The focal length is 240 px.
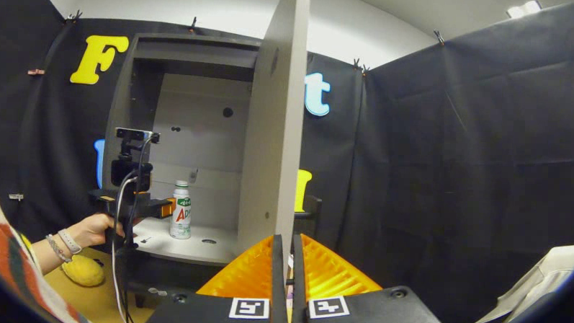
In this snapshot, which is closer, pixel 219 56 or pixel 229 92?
pixel 219 56

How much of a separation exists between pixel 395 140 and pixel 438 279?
823 millimetres

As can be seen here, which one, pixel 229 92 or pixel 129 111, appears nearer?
pixel 129 111

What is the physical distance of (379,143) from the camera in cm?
120.9

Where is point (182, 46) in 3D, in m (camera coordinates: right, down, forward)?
(-0.291, -0.348, 0.512)

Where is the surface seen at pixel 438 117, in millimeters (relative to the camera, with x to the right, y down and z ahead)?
(690, -203, 869)

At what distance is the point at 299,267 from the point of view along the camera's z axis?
0.10 metres

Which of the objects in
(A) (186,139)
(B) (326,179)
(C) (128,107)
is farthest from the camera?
(B) (326,179)

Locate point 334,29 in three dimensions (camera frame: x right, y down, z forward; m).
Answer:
(0.362, -1.096, 1.420)

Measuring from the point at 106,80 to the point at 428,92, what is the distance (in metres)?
1.61

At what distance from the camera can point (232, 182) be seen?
2.600ft

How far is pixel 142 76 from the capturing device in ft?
1.85

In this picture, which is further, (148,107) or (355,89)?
(355,89)

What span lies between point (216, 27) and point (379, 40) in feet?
4.39

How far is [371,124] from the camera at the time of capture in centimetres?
129.2

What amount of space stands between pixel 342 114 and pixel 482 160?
33.94 inches

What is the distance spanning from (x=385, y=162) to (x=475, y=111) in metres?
0.57

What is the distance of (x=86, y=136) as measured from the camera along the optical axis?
773 mm

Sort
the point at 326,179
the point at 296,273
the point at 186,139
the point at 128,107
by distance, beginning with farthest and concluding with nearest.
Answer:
the point at 326,179 > the point at 186,139 > the point at 128,107 > the point at 296,273

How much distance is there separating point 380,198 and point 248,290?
3.863 ft

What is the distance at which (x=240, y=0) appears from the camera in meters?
1.22

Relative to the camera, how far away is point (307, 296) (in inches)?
3.02

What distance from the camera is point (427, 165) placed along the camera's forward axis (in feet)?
2.98
